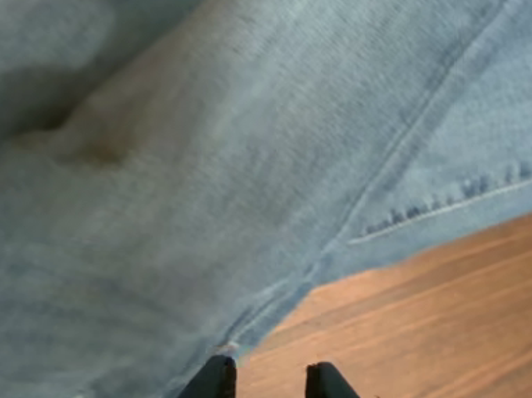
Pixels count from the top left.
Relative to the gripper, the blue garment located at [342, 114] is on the right.
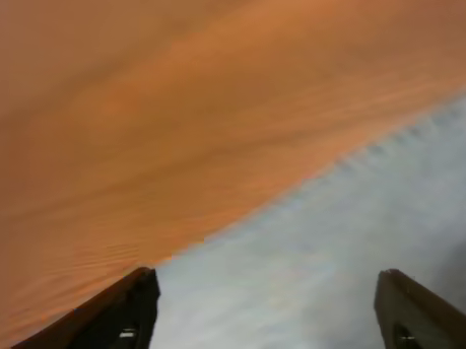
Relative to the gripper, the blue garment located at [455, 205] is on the right.
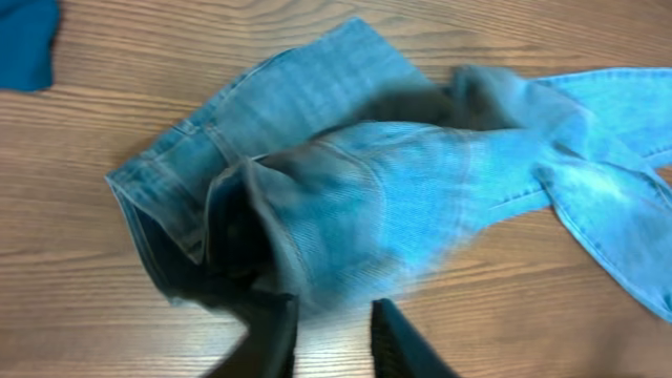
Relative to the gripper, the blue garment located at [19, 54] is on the left.
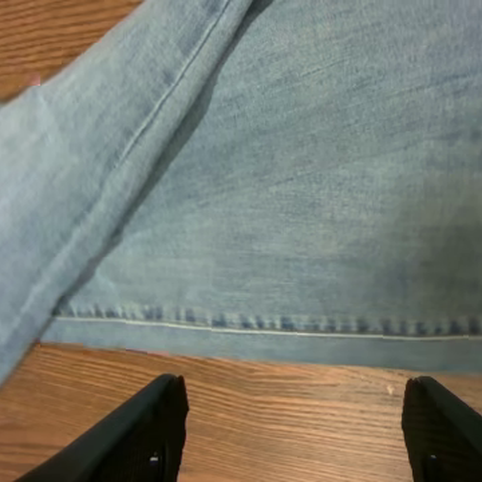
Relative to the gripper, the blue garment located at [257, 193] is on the left.
